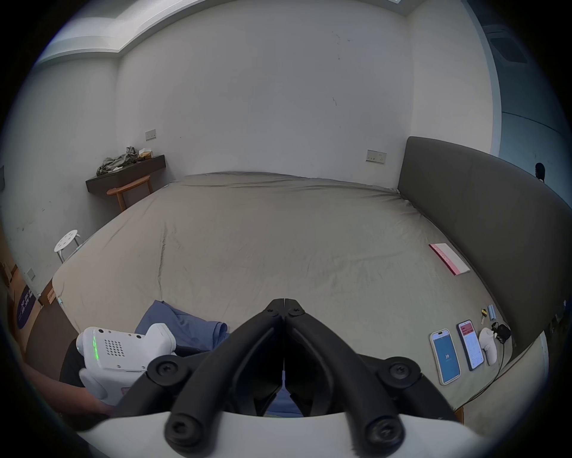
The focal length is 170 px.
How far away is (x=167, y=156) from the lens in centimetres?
135.4

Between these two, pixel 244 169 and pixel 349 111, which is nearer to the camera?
pixel 349 111

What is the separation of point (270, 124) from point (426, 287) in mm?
1399

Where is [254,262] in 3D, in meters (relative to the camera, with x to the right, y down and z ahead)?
(-0.099, 0.103, 0.511)

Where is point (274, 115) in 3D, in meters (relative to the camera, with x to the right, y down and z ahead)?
(-0.093, -0.886, 1.126)

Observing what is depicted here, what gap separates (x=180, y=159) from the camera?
1.371 m

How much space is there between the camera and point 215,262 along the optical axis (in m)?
0.499

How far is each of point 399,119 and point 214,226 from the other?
5.090 feet

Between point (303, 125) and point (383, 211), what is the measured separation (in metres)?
0.862

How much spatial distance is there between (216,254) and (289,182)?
2.739 feet

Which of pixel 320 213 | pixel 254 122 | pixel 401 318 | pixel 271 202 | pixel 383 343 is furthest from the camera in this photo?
pixel 254 122

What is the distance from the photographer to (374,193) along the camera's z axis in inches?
44.38

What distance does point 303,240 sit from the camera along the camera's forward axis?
0.619m

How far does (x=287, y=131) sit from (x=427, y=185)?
3.612ft

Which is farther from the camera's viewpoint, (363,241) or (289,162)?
(289,162)

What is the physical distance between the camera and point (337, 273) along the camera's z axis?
19.02 inches

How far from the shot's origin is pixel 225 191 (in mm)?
1025

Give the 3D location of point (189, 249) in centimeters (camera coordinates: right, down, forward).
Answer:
(-34.4, 7.2, 54.0)

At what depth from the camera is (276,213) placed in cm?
79.2

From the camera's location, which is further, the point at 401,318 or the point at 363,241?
the point at 363,241

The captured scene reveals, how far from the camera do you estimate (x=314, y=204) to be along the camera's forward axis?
0.890m

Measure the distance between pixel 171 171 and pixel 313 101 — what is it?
1.507 meters

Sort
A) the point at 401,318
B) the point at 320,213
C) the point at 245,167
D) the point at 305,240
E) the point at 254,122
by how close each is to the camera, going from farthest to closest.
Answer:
the point at 245,167 → the point at 254,122 → the point at 320,213 → the point at 305,240 → the point at 401,318
